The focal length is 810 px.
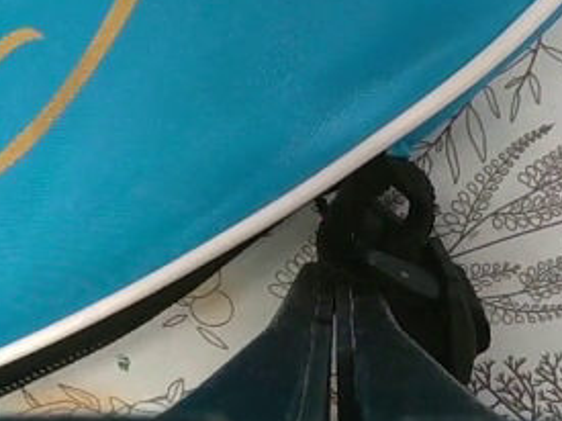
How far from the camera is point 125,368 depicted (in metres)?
0.171

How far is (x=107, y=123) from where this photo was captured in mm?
139

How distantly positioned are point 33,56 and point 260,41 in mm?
40

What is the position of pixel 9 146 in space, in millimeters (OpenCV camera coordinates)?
(-47, -11, 144)

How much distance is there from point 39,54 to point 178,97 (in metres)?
0.026

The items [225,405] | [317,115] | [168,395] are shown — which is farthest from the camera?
[168,395]

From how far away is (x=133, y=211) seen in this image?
0.459 ft

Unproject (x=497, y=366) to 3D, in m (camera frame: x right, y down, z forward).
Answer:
(0.042, 0.030, 0.155)

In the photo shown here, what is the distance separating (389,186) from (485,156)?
0.064ft

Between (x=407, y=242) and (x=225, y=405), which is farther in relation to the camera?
(x=407, y=242)

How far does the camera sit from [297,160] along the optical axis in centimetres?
13.2

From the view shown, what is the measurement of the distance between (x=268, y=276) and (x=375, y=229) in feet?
0.088

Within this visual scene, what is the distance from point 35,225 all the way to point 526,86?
9.0 centimetres

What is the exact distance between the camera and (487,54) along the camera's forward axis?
0.123 m

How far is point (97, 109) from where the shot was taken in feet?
0.455

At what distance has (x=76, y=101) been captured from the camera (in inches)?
5.49

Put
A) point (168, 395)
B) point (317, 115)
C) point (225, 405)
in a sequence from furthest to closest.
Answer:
point (168, 395) > point (317, 115) > point (225, 405)

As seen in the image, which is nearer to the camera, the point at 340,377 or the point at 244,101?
the point at 340,377

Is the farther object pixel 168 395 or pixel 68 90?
pixel 168 395

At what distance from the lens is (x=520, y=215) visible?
0.477 ft

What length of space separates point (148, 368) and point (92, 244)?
3.8 centimetres

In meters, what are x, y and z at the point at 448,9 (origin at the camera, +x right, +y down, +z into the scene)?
(0.026, -0.032, 0.123)

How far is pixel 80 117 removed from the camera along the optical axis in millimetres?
140
